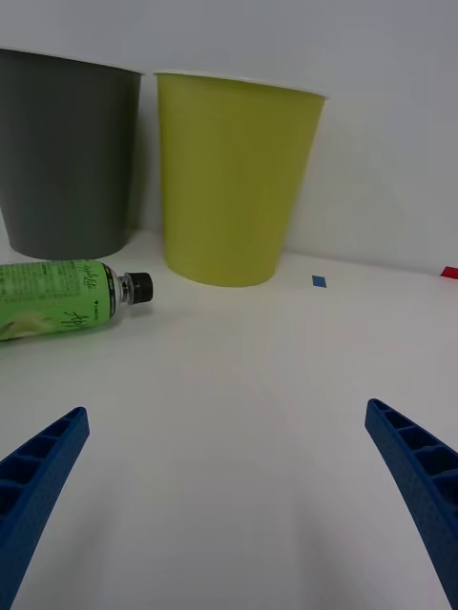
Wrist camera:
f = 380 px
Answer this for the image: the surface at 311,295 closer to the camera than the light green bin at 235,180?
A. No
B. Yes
A. No
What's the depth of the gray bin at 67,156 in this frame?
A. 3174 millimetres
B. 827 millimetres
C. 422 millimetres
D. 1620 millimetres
C. 422 millimetres
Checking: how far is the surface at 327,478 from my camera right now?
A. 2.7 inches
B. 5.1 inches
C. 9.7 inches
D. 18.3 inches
C. 9.7 inches
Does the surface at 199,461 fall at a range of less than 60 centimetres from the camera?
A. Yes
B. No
A. Yes
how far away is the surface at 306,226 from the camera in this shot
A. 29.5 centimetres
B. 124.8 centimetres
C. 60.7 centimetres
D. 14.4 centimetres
C. 60.7 centimetres
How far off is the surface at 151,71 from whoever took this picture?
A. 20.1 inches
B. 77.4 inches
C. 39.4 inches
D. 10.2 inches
A. 20.1 inches
